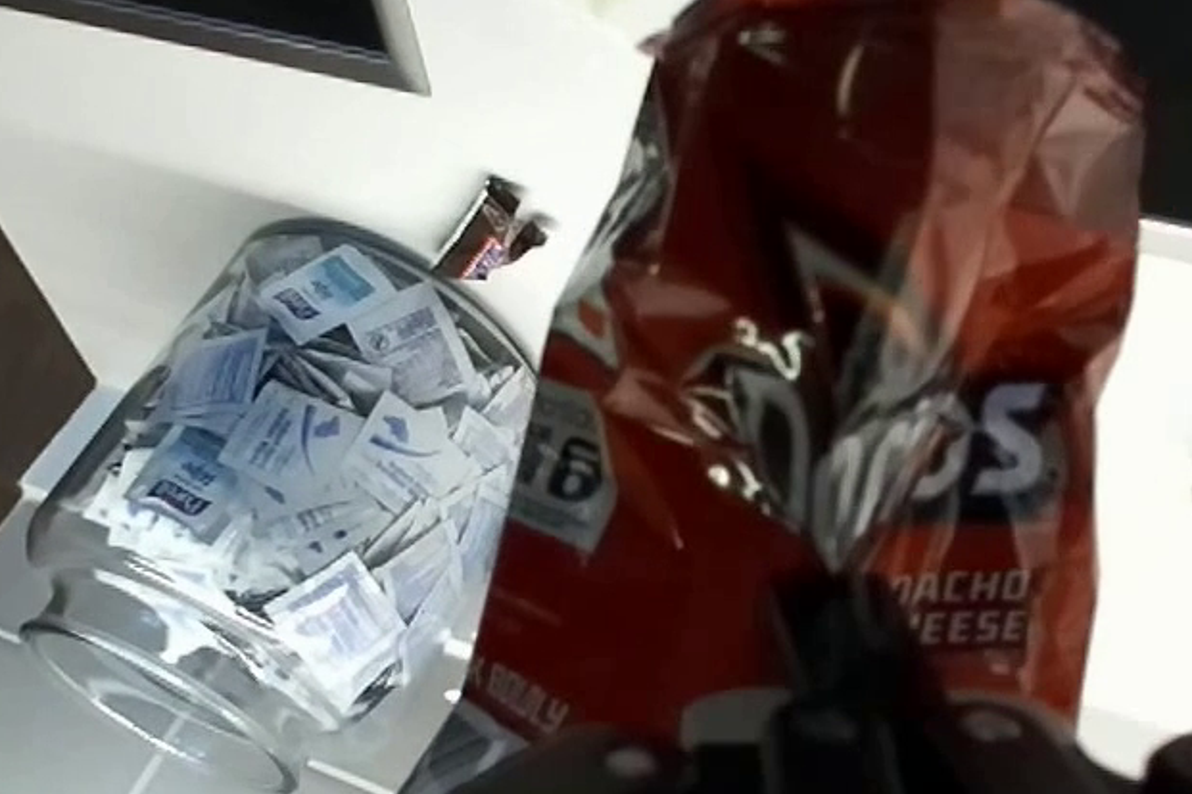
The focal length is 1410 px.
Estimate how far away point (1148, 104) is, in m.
0.476
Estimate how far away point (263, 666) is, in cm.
69.7
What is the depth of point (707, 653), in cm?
16.5
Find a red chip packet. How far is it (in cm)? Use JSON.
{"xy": [839, 317], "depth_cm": 15.3}
